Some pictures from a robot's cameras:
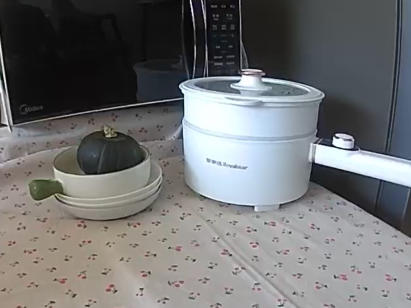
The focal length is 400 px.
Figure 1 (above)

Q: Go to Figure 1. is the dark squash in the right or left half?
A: left
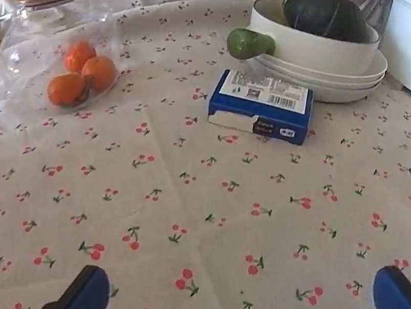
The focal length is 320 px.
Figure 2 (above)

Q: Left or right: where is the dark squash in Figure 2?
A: right
